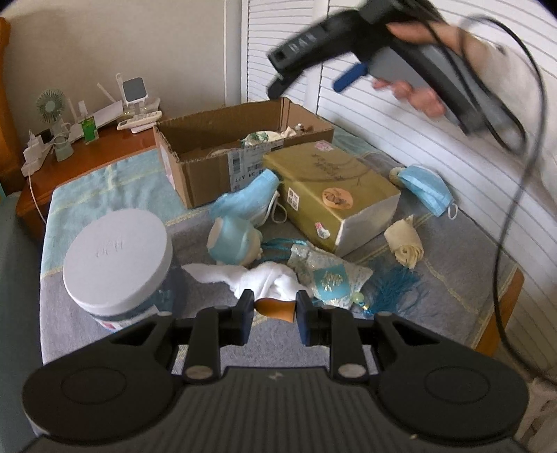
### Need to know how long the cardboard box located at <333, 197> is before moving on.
about 15.5 cm

